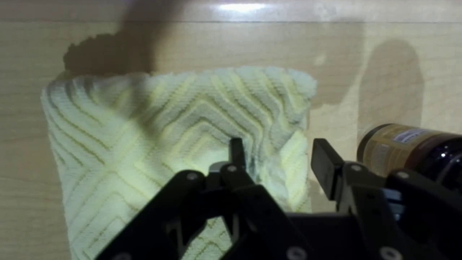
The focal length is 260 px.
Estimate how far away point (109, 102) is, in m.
0.151
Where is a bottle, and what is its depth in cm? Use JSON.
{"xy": [393, 148], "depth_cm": 16.1}
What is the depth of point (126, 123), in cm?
15.4
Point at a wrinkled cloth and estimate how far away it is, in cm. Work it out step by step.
Location: (119, 155)
Endpoints: (58, 172), (307, 124)
Size in the image = √((307 - 58)² + (172 - 124)²) = 254 px
Real size ≈ 15.6 cm
Distance from the camera = focal length · real size / size in the image = 260 · 15.6 / 254 = 16.0 cm
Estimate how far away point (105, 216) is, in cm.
16.1
